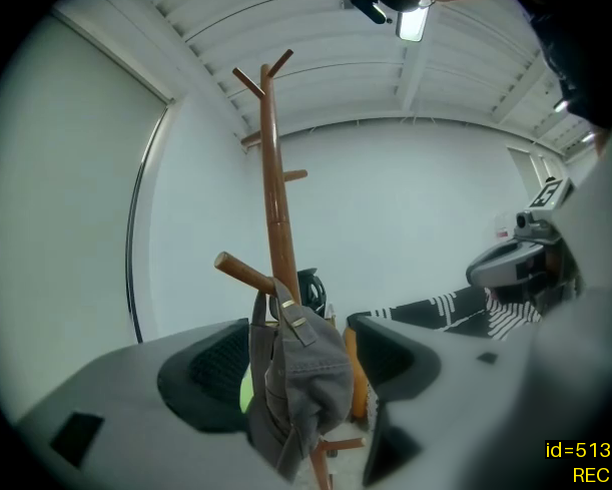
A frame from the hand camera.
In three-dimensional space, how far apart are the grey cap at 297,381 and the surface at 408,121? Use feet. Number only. 8.4
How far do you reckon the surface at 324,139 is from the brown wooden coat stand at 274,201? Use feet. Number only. 6.0
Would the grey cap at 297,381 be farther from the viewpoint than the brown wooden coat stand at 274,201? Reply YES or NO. NO
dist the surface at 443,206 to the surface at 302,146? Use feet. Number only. 5.7
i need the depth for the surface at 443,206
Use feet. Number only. 4.2
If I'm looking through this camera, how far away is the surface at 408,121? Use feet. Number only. 4.6
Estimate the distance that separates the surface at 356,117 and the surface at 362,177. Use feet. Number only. 2.6
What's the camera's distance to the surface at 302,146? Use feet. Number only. 5.3
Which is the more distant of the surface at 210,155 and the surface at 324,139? surface at 324,139
